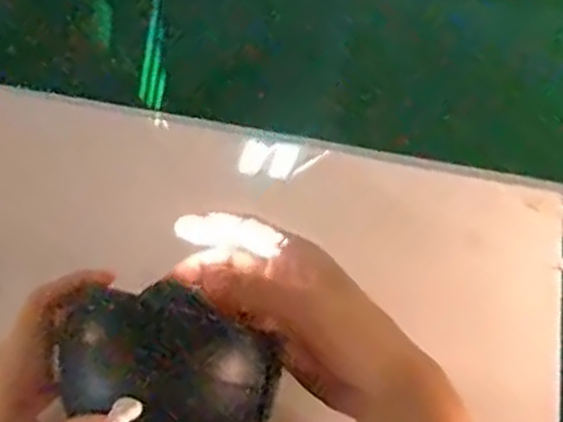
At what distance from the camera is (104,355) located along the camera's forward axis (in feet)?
1.27

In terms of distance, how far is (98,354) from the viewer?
1.270ft

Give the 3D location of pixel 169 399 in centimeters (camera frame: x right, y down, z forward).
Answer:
(-5.7, 9.4, 38.1)

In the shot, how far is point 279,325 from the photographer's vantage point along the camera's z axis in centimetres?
39.4

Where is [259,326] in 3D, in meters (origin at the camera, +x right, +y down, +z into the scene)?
(-0.012, 0.059, 0.392)

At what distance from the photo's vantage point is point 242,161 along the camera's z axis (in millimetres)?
548

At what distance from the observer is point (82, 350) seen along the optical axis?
388 mm

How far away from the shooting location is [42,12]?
905 millimetres

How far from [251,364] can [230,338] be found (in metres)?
0.02

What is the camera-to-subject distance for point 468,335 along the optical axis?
1.707ft

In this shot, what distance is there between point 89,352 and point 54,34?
0.63 metres

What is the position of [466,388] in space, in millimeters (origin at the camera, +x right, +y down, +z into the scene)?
(115, 113, 504)

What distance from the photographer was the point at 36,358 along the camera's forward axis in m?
0.39

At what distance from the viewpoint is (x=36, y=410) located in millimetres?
381

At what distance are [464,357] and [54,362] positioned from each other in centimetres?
26.6
